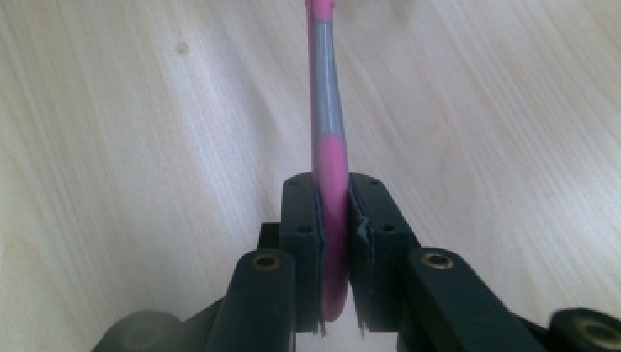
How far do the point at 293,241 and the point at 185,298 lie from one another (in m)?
0.077

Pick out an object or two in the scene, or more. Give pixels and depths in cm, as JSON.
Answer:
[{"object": "handle", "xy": [327, 149], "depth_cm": 9.2}]

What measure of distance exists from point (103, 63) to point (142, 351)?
0.458 feet

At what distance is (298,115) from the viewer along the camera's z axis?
166mm

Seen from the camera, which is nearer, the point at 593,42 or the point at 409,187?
the point at 409,187

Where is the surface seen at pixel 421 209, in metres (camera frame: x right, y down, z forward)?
(0.050, 0.015, 0.165)

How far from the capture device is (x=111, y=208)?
135 millimetres

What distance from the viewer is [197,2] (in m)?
0.174

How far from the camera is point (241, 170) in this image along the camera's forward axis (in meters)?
0.152

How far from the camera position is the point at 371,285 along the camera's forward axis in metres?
0.076

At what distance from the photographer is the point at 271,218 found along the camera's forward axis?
0.148 metres

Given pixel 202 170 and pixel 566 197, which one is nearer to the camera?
pixel 202 170

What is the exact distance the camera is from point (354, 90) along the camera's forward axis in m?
0.178

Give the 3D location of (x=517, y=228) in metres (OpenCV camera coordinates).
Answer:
(0.097, 0.025, 0.174)

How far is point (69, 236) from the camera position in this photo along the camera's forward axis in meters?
0.128

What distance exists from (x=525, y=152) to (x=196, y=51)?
6.69 inches

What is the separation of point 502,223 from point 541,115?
71mm
